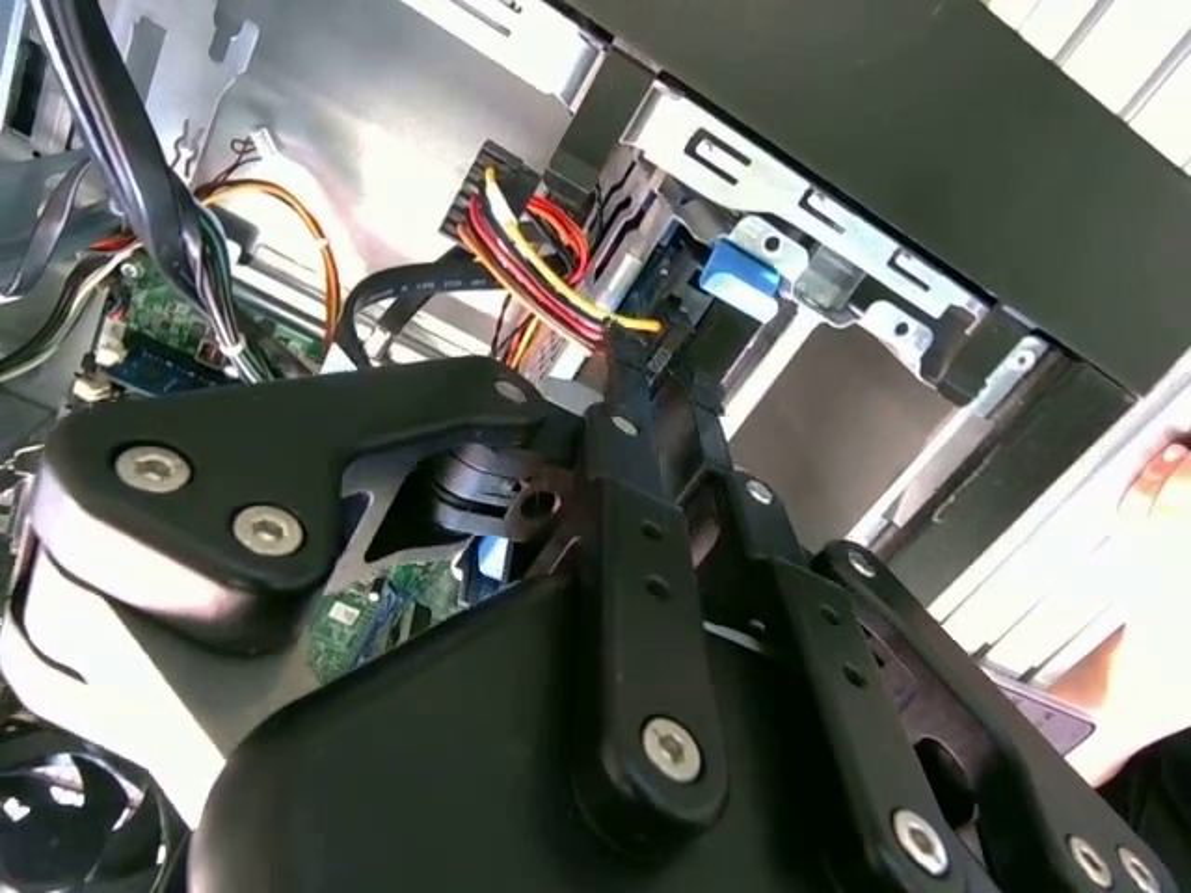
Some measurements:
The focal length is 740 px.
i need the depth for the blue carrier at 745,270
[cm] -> 15.5 centimeters
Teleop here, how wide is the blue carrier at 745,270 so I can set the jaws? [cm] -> 1.6 centimeters
